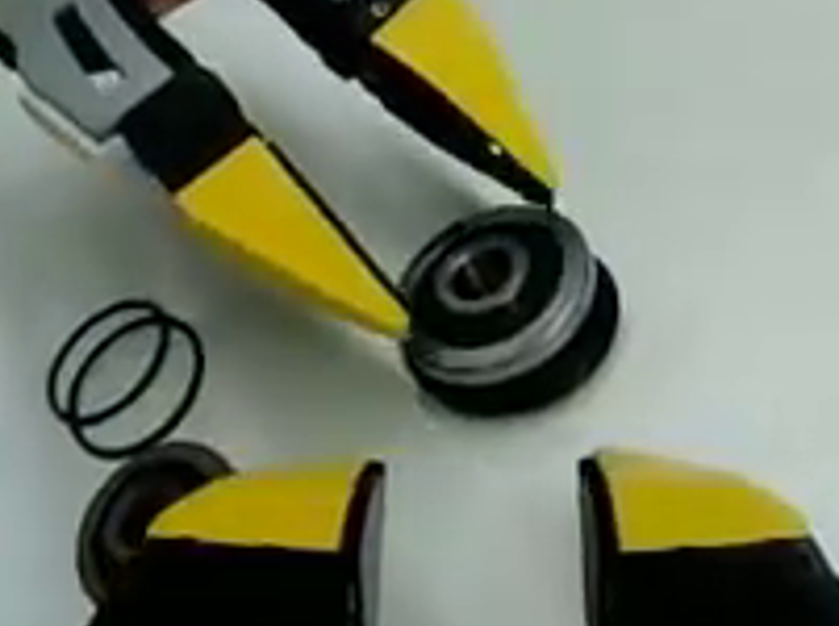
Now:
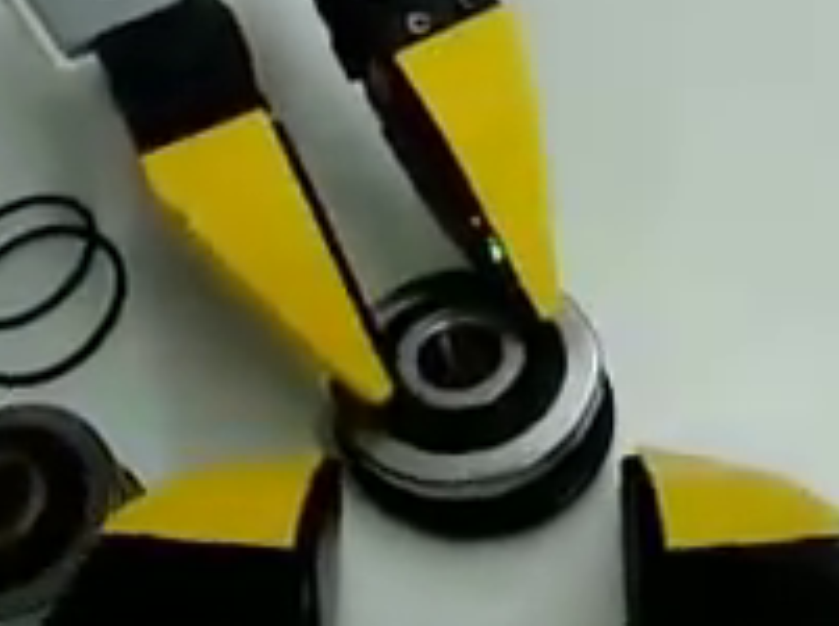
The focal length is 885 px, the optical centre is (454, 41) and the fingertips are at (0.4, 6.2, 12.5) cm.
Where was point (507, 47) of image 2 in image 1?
[454, 6]
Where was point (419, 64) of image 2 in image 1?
[392, 37]
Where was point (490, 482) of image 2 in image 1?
[512, 373]
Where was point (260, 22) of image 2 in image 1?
[242, 72]
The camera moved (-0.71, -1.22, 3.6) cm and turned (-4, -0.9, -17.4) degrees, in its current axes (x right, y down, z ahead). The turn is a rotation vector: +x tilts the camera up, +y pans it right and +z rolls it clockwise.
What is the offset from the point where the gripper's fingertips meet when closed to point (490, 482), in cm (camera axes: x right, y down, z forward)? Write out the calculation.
Same point in image 1: (512, 373)
Lens distortion: too large to triangulate
Estimated depth ≈ 11.1 cm
Right of the camera ≈ 0.5 cm
Down from the camera ≈ 6.1 cm
From the fingertips = (right, down, depth) - fingertips = (0.5, 6.1, 11.1) - (0.4, 6.2, 12.5) = (0.1, -0.1, -1.4) cm
Is that point where the fingertips would close? yes
